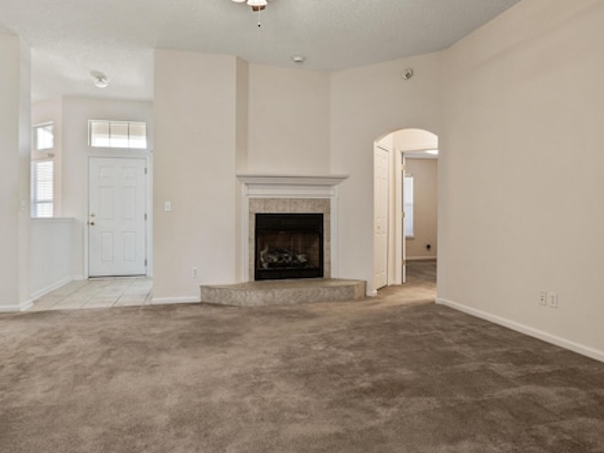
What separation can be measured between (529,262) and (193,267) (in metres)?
3.66

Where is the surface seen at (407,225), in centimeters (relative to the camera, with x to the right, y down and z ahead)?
(255, -5, 964)

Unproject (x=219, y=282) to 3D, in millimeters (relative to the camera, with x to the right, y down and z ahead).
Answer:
(-1038, 699, 5055)

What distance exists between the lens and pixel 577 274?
3193 mm

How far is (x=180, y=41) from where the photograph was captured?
4.51 m

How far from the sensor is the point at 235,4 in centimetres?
367

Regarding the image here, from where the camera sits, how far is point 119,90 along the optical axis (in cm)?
624

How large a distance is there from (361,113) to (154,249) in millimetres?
3206

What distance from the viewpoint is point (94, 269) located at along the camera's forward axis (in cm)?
668

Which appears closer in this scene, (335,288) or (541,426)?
(541,426)

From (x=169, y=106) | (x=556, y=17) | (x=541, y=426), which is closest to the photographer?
(x=541, y=426)

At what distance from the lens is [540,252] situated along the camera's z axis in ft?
11.6

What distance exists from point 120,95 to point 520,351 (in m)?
6.61

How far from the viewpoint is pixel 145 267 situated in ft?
22.8

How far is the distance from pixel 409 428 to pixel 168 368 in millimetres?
1703

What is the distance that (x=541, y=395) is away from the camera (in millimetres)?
2459

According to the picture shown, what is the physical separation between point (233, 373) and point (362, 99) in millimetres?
3966

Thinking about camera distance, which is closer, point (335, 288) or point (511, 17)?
point (511, 17)

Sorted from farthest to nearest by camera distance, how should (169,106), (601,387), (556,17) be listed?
(169,106)
(556,17)
(601,387)

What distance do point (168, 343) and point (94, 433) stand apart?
139 cm

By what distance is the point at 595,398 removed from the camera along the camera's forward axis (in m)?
2.43

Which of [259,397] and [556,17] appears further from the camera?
[556,17]

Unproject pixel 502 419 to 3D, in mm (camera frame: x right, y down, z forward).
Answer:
(1067, 1018, 2177)
